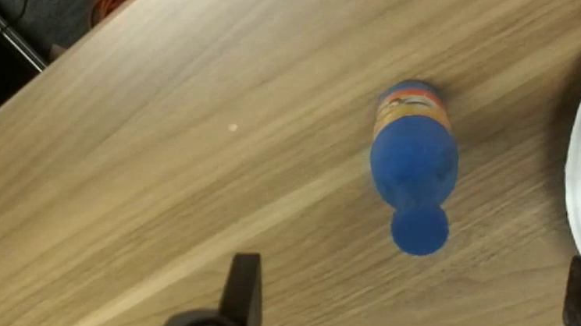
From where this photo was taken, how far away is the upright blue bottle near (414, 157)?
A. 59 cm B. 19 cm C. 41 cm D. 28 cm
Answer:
B.
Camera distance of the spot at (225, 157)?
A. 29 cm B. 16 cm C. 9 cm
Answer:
A.
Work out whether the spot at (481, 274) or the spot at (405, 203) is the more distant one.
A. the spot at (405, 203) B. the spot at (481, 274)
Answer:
B.
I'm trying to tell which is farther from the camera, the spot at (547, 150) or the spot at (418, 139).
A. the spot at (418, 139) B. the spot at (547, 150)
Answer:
B.
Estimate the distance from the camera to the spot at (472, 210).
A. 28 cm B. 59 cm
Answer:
A.
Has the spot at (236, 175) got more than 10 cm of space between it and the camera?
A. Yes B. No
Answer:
A.
